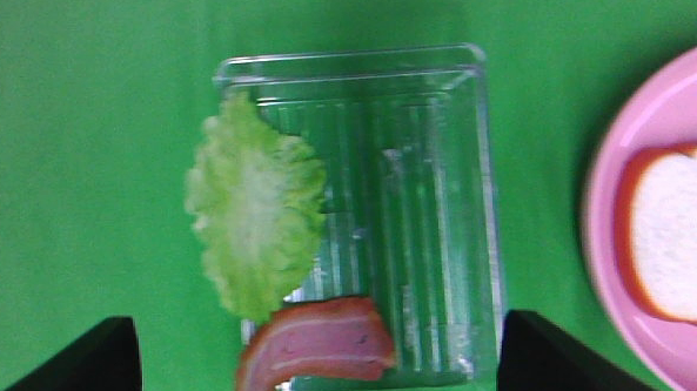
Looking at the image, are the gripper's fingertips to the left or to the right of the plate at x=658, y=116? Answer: Left
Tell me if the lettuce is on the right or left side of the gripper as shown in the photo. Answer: Left
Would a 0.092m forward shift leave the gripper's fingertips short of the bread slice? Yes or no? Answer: Yes
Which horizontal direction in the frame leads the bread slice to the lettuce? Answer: Left
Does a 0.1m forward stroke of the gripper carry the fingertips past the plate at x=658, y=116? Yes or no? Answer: No
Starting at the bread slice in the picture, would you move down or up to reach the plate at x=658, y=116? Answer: Up
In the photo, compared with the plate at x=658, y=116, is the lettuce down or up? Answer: Down
